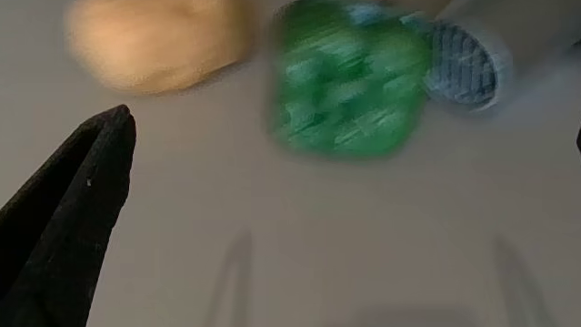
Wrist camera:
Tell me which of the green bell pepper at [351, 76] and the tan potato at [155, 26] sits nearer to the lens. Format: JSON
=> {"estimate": "green bell pepper"}
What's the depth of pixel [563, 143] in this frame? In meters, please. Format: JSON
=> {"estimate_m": 0.282}
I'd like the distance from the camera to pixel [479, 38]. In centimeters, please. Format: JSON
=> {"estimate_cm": 27.0}
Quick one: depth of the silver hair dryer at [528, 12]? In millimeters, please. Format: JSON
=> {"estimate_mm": 282}
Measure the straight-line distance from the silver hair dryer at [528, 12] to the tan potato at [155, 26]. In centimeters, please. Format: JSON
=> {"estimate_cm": 18.2}
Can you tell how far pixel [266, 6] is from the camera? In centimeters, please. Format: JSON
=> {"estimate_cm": 34.8}
